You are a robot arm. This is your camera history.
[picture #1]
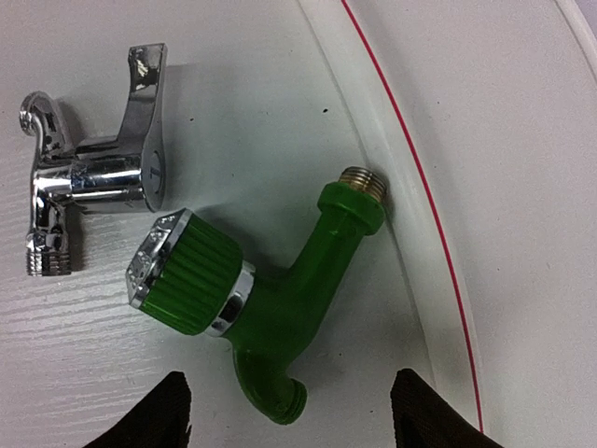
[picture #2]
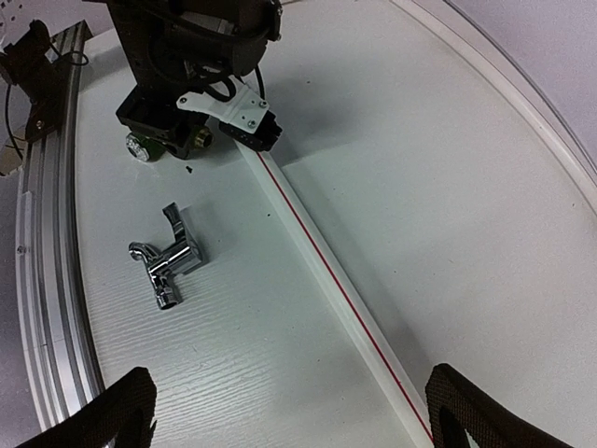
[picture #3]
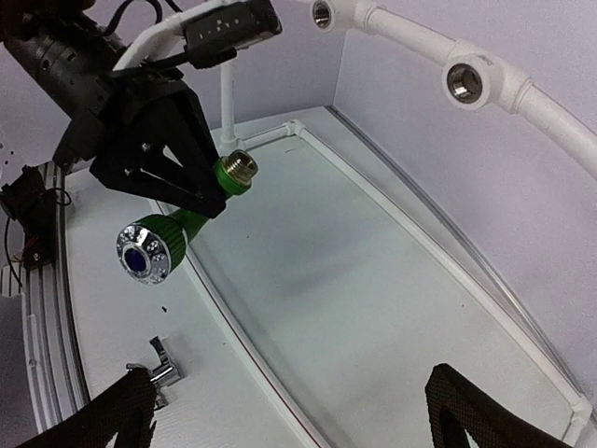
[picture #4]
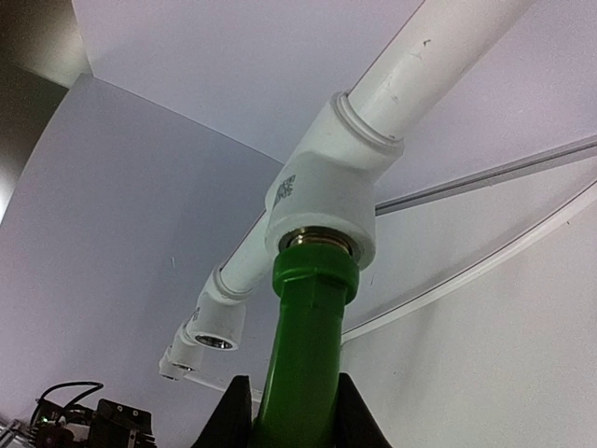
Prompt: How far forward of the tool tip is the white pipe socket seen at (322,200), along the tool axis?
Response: 3.0 centimeters

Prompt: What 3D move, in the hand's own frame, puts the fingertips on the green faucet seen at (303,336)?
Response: right by 0.1 centimeters, then up by 2.6 centimeters, then back by 0.2 centimeters

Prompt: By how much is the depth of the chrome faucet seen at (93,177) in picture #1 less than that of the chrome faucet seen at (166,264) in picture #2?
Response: 18.8 centimeters

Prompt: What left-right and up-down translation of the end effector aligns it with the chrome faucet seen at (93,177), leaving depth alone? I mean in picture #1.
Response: left by 7.1 centimeters, then up by 5.9 centimeters

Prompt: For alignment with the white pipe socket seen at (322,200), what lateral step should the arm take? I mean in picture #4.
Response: right by 0.7 centimeters

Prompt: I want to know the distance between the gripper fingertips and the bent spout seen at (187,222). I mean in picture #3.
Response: 15.3 centimeters

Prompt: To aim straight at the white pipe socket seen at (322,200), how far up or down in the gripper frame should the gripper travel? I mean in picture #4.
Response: up by 5.0 centimeters

